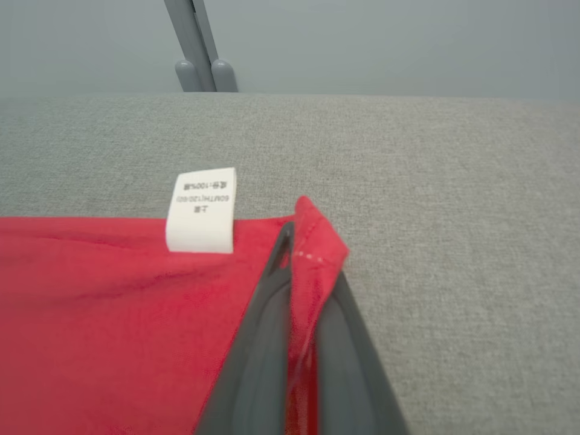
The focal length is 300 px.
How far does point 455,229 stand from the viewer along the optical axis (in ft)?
0.537

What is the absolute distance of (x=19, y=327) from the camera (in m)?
0.140

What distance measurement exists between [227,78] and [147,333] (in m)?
0.527

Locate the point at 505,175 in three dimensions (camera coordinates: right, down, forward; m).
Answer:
(0.144, -0.028, 0.188)

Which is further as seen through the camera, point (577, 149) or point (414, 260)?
point (577, 149)

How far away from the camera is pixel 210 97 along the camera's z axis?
0.913 ft

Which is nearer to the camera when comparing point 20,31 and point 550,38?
point 550,38

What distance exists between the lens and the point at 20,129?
26.0 cm

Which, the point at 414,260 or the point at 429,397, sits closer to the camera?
the point at 429,397

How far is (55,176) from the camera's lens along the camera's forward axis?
0.699 ft

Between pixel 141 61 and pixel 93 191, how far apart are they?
0.475 m

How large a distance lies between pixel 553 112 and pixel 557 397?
0.238 meters

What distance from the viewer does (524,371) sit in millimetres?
121

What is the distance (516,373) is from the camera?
0.395ft

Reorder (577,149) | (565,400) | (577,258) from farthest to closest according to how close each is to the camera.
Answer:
(577,149) > (577,258) > (565,400)

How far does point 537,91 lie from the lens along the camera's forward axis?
48.4 cm

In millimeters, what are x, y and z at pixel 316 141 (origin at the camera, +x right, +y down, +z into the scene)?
(20, -57, 220)

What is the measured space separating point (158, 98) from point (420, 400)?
1.008 ft

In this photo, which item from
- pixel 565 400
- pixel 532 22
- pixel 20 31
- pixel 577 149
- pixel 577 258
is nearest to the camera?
pixel 565 400

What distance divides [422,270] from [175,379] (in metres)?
0.125

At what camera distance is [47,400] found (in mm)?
122

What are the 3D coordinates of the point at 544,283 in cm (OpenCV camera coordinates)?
(13.0, 3.4, 14.2)

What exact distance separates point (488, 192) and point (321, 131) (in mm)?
124
